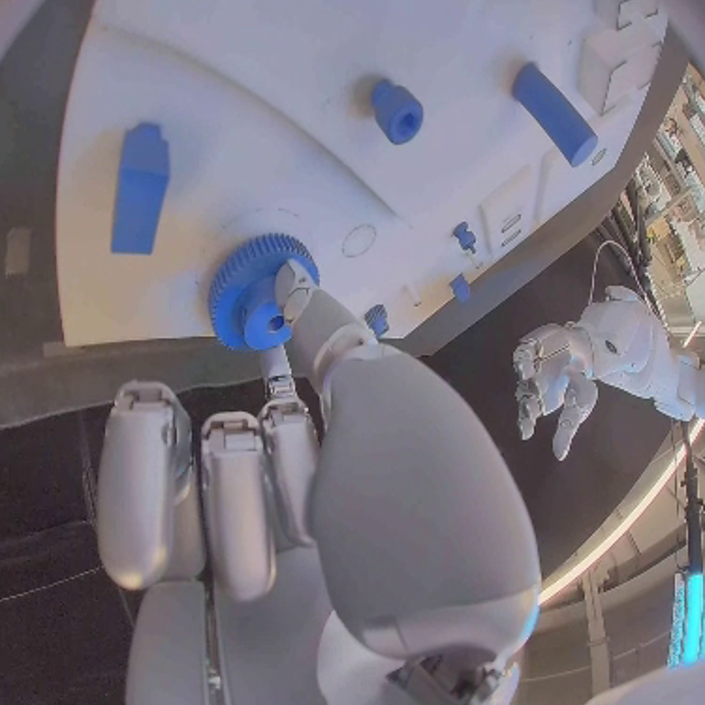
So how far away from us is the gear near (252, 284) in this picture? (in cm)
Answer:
11.8
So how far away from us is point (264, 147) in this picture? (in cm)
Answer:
7.8
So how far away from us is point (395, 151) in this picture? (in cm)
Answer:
9.2
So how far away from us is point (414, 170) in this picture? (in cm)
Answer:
10.5
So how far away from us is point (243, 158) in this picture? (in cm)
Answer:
7.7
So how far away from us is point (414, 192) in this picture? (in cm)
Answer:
11.8
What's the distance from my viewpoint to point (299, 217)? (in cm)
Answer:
11.4
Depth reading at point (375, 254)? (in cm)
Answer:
17.4
